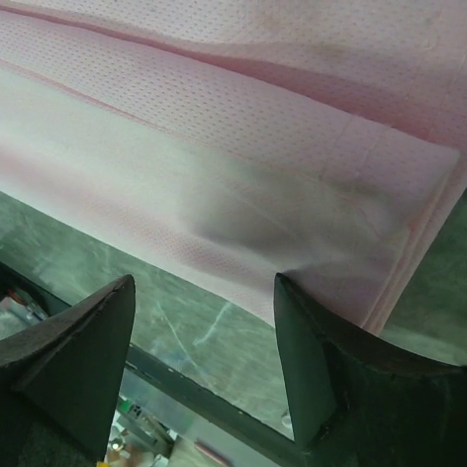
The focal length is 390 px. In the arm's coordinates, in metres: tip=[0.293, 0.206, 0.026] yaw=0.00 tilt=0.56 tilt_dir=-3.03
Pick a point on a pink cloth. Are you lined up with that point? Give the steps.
Pink cloth: pixel (236, 142)
Where the gripper would land: (213, 271)
Offset right in the image: about 0.005 m
Offset up in the image: about 0.062 m
Image right, in the arm's axes = (cos(yaw), sin(yaw)) = (cos(0.00), sin(0.00)) = (1.000, 0.000)
Image up, in the arm's axes = (-sin(yaw), cos(yaw)) = (0.000, 1.000)
Move = offset right * image right + offset up * image up = 0.005 * (1.000, 0.000) + 0.062 * (0.000, 1.000) = (0.005, 0.062) m
New position = tip + move = (0.293, 0.206) + (0.005, 0.062) = (0.298, 0.268) m
Length of the move = sqrt(0.005^2 + 0.062^2) = 0.062 m
Lined up (within 0.02 m)? 0.062 >= 0.02, so no
